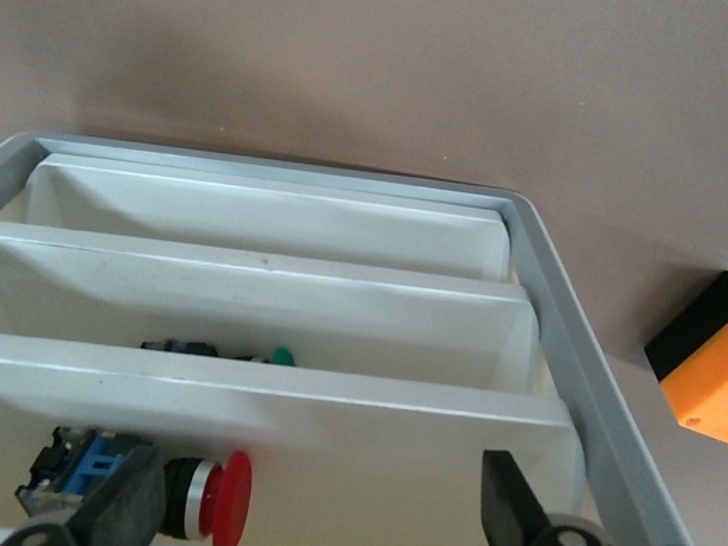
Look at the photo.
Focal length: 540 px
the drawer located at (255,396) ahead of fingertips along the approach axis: 0.026m
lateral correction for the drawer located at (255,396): left
